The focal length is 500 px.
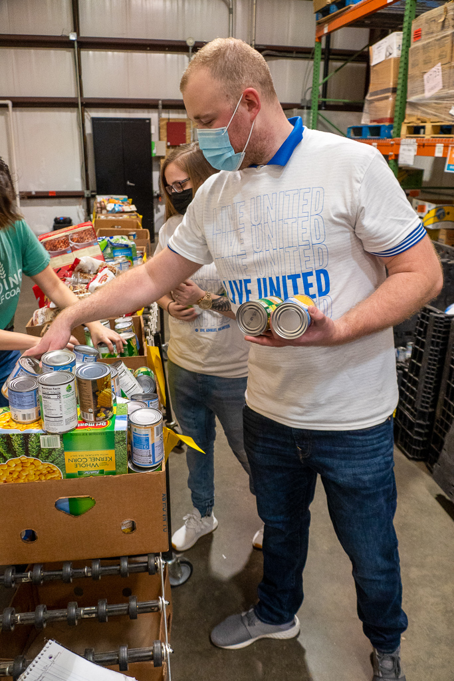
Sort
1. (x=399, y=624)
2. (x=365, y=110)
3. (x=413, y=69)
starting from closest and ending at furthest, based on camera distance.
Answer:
(x=399, y=624)
(x=413, y=69)
(x=365, y=110)

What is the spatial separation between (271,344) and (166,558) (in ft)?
4.76

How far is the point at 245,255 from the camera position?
4.42ft

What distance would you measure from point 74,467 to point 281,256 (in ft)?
2.36

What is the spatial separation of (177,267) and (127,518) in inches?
30.4

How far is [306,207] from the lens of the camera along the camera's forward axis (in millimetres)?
1237

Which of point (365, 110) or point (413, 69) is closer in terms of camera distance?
point (413, 69)

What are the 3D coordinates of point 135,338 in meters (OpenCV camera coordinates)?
(-0.37, -0.01, 2.01)

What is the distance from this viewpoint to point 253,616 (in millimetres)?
1912

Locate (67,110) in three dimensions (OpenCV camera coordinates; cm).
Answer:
(-295, -426, 916)

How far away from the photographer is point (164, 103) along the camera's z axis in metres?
9.34

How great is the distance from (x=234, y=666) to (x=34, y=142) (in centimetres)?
967

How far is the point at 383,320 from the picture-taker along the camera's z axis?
119 centimetres

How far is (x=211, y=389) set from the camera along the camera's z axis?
204 centimetres

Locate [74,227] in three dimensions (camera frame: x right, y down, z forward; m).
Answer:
(-1.03, -0.76, 3.32)

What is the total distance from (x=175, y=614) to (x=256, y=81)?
197 cm

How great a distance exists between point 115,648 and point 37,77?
978cm

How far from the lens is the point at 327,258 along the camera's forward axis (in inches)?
49.2

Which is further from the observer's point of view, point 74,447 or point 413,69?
point 413,69

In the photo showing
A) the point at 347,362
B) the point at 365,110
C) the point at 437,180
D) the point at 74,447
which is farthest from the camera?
the point at 437,180

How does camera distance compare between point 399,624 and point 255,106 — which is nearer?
point 255,106

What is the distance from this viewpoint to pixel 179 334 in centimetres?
209

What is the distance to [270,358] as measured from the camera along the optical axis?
4.65 feet
